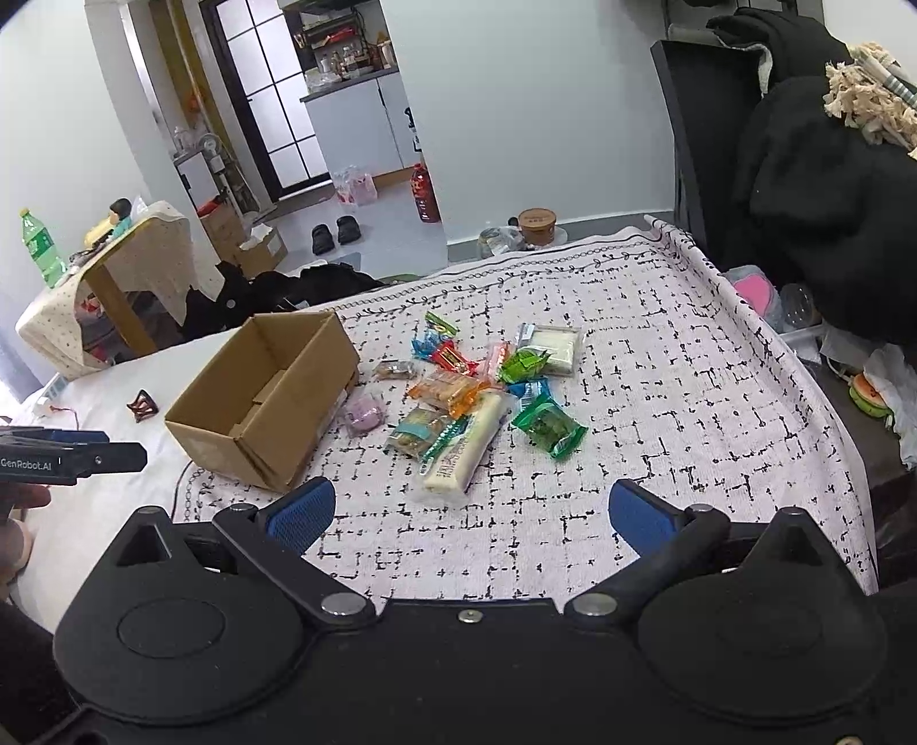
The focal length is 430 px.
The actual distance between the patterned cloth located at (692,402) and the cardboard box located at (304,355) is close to 40.2 cm.
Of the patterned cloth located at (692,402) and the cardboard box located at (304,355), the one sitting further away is the cardboard box.
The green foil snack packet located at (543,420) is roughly 3.9 cm across.
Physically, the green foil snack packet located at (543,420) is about 5.9 cm in length.
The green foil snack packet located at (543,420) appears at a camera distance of 37.9 cm.
